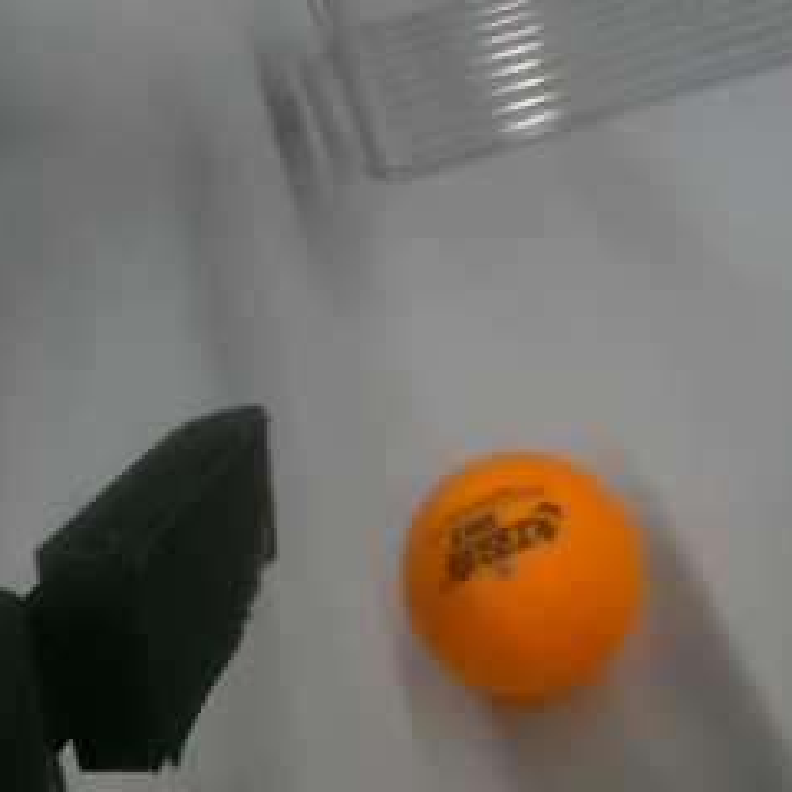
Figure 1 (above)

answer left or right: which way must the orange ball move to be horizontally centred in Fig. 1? Left.
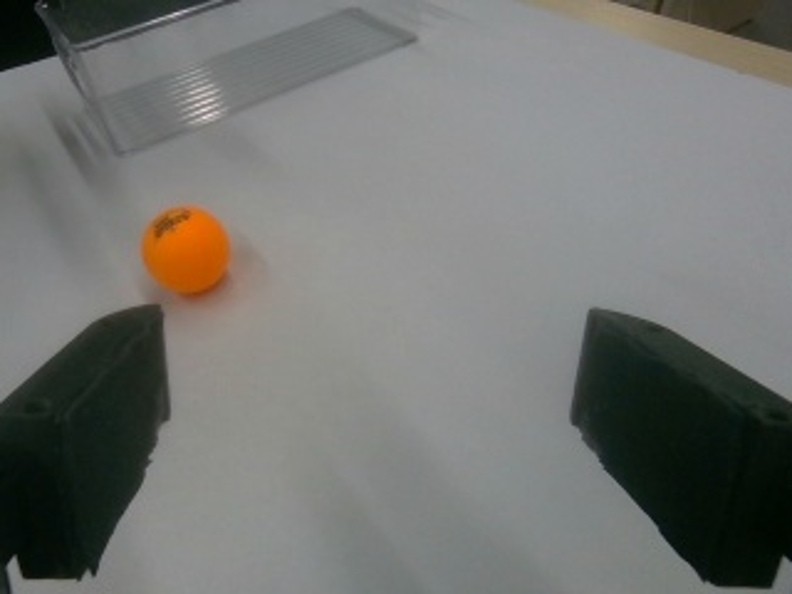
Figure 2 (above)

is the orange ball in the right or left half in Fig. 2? Left.
